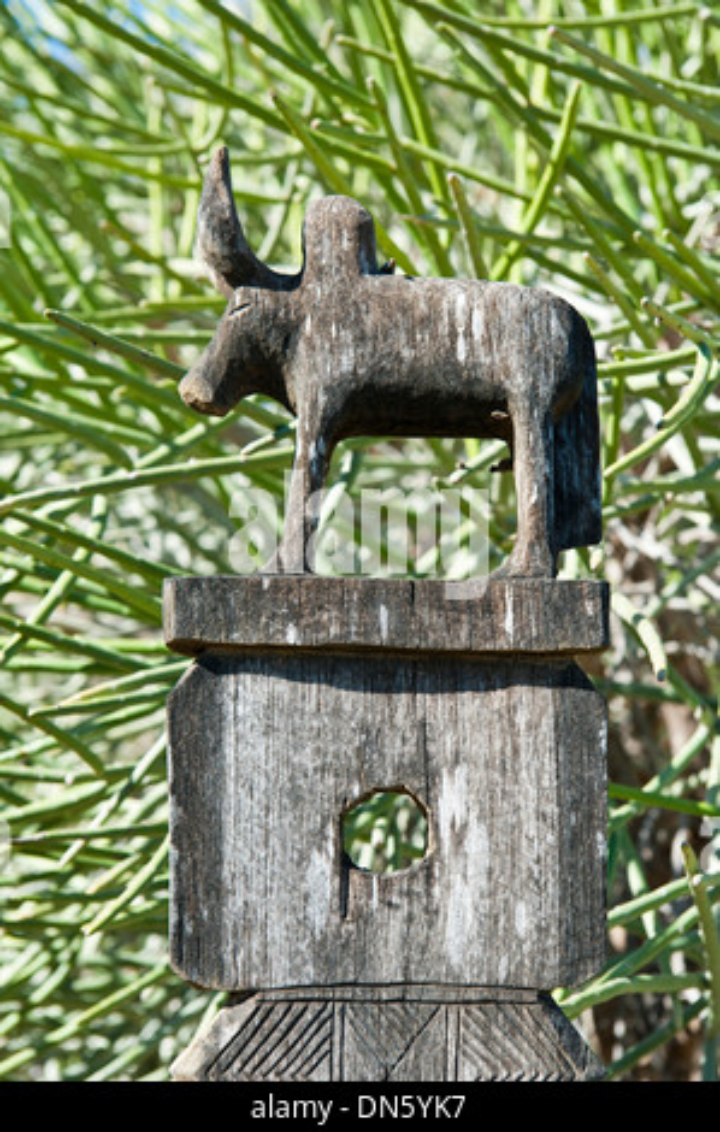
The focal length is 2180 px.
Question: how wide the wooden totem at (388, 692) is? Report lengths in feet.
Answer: 0.8 feet

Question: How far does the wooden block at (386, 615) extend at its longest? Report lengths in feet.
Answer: 0.8 feet

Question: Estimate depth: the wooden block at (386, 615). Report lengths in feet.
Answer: 4.0 feet

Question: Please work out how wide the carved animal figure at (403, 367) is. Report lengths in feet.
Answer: 0.8 feet

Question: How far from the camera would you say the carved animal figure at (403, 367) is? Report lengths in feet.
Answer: 4.1 feet

